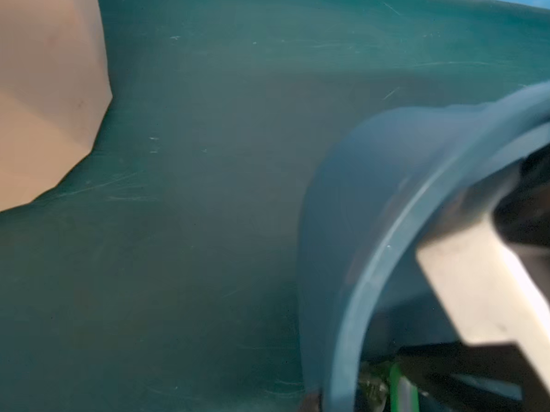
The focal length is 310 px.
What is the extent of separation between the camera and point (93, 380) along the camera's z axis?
156 mm

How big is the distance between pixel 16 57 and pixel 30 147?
0.039 metres

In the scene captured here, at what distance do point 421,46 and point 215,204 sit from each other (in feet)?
0.720

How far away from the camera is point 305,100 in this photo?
22.3 centimetres

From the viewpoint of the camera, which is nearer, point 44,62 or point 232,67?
point 44,62

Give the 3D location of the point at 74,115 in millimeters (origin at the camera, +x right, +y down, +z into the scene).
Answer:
(-95, -41, 175)

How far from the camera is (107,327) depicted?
0.536ft

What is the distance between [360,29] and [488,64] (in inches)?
5.03

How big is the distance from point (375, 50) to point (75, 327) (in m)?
0.258

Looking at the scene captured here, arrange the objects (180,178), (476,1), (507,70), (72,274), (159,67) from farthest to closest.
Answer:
(476,1) → (507,70) → (159,67) → (180,178) → (72,274)

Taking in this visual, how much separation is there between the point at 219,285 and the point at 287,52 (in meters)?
0.165

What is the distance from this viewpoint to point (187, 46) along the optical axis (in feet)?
0.746

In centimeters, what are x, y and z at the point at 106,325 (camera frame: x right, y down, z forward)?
(-7.7, 5.3, 16.4)

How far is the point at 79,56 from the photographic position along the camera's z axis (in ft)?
0.546

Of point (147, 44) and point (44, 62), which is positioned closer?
point (44, 62)

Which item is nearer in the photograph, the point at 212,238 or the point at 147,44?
the point at 212,238

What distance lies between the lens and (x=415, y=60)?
0.816ft

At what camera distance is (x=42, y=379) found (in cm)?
15.5

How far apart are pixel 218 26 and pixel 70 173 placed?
134mm

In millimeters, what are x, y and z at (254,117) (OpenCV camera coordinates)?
(-12, -55, 213)

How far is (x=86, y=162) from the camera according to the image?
0.190 metres

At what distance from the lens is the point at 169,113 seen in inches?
8.15

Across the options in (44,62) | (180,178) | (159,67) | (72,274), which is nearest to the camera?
(44,62)
